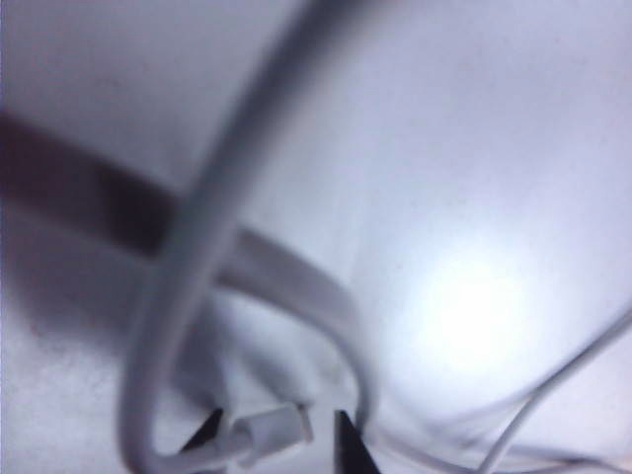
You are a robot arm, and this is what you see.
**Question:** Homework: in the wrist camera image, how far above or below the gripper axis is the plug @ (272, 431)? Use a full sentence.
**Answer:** The up/down move of the end effector in its own frame that lines it up with the plug @ (272, 431) is 10 millimetres down.

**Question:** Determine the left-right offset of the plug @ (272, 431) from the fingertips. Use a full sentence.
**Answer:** Laterally, the plug @ (272, 431) lies away from the gripper tips by 3 millimetres left.

